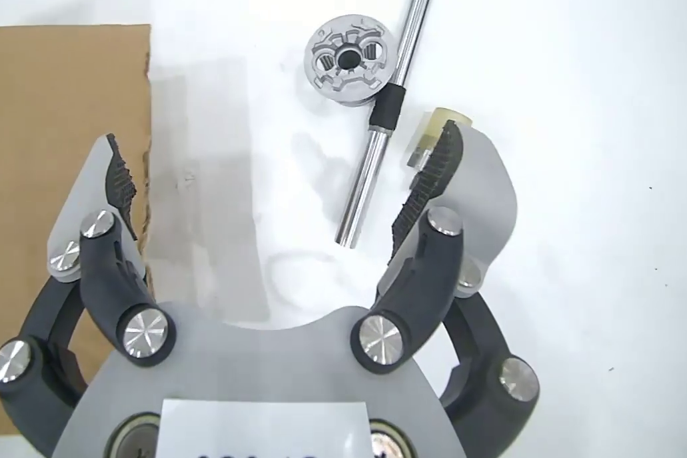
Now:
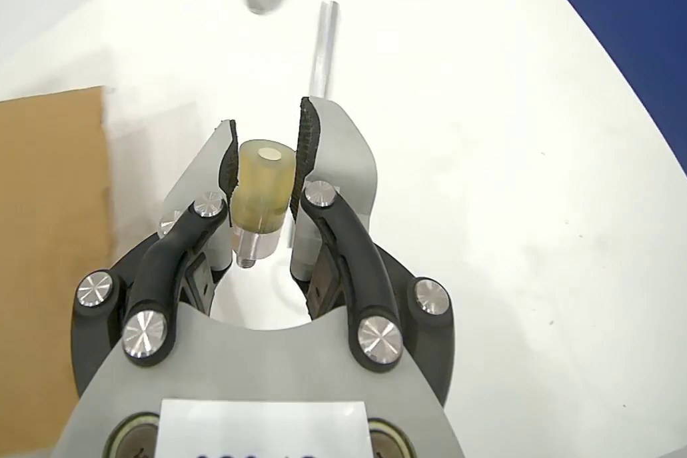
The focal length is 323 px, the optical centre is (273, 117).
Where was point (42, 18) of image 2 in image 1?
out of view
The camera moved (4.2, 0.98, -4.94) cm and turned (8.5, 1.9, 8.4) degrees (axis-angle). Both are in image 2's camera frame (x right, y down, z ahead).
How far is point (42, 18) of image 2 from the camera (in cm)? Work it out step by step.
In image 1: out of view, so can't triangulate
Depth by eye ≈ 151.2 cm
